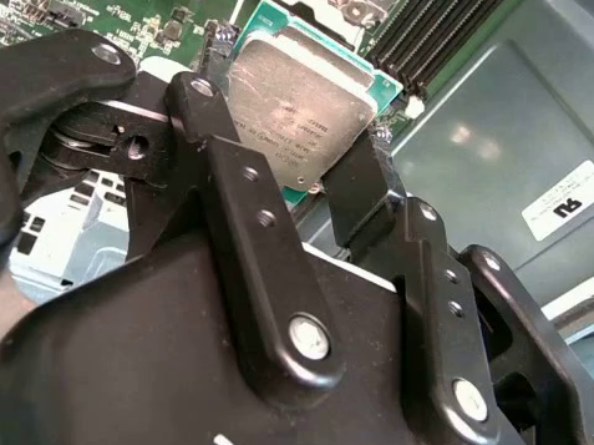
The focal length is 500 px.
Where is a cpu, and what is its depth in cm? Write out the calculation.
Pixel: (301, 100)
Edges: (229, 66), (350, 146)
Size in the image = √((350 - 229)² + (146 - 66)²) = 145 px
Physical size ≈ 4.6 cm
Distance from the camera = focal length · physical size / size in the image = 500 · 4.6 / 145 = 15.9 cm
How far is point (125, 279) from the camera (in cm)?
7.1
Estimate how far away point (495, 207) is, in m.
0.205
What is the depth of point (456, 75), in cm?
25.2
